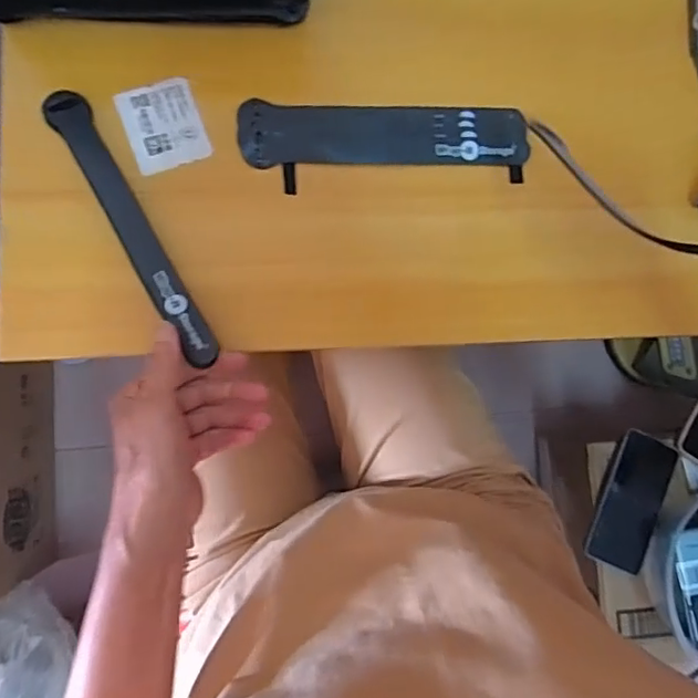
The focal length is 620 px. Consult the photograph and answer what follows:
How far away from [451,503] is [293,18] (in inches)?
13.51

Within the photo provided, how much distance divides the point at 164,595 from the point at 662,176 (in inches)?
18.24

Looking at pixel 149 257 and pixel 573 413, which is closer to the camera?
pixel 149 257

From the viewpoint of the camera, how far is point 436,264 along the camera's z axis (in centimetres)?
45.0

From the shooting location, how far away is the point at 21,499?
2.477ft

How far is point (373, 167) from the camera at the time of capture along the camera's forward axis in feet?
1.404

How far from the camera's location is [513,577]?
0.322 meters

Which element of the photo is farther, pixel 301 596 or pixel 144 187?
pixel 144 187

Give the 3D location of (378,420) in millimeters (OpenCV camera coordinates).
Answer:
(24, 58, 502)

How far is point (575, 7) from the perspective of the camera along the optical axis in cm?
57.5

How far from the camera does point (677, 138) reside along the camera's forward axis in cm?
49.2

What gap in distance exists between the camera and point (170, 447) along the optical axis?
340 millimetres

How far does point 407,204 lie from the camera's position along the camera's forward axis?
1.434ft

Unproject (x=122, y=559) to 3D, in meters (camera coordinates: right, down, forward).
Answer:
(-0.116, 0.107, 0.327)

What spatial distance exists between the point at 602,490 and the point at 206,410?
0.552m

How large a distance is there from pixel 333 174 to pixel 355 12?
1.095 feet

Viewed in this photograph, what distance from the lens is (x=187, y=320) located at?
1.284 feet

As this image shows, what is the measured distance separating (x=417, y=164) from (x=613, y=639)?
1.016ft

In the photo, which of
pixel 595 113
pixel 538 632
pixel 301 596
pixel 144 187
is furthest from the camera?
pixel 595 113

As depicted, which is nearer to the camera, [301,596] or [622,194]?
[301,596]

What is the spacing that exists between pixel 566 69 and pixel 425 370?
34.5cm

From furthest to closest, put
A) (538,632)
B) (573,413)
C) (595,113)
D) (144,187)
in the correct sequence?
(573,413)
(595,113)
(144,187)
(538,632)

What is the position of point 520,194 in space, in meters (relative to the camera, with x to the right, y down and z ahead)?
(0.124, -0.112, 0.440)
